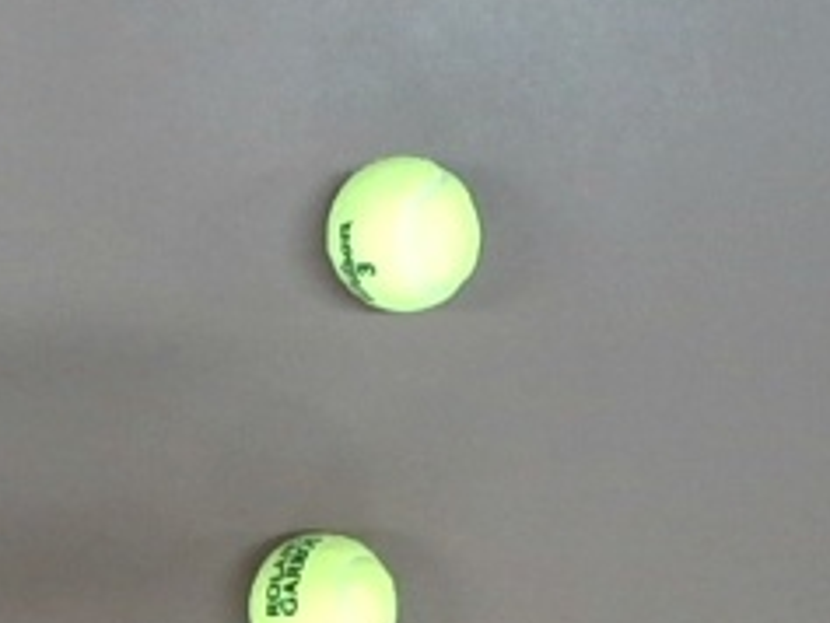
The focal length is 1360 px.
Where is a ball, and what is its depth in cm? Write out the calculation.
Position in the image: (400, 225)
Endpoints: (349, 179), (458, 288)
Apparent size = √((458 − 349)² + (288 − 179)²) = 154 px
Physical size ≈ 6.7 cm
Distance = focal length × physical size ÷ apparent size = 1360 × 6.7 ÷ 154 = 59.2 cm
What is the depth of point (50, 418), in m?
0.643
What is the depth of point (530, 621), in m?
0.665
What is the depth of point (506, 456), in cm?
65.0
